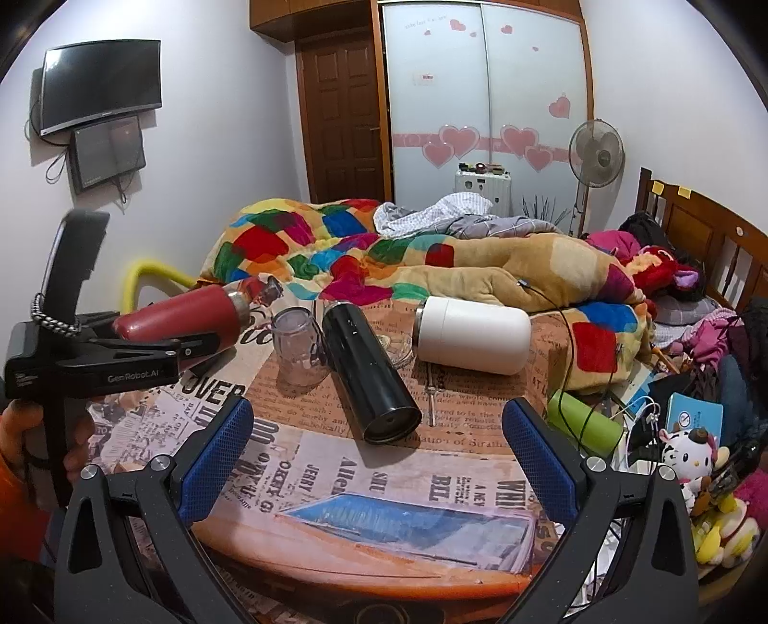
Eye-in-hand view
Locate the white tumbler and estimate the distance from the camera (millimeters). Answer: column 473, row 334, 325 mm
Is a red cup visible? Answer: yes
